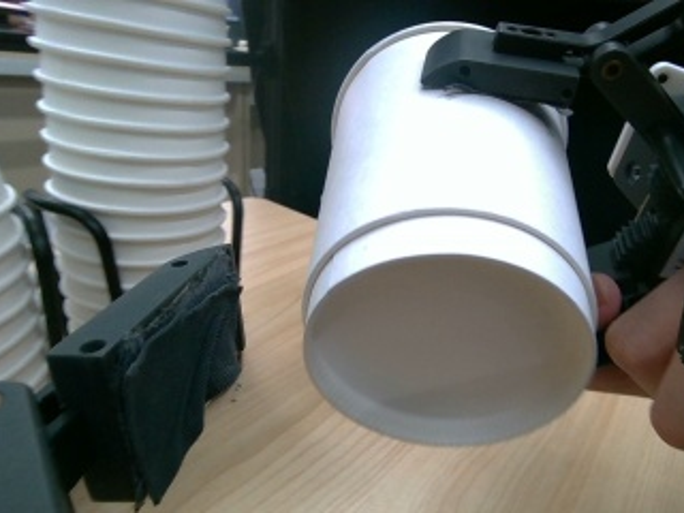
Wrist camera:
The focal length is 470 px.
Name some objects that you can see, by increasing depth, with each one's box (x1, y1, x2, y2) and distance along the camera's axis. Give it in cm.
black wire cup holder: [13, 177, 244, 346], 20.4 cm
stack of white cups: [28, 0, 231, 329], 21.0 cm

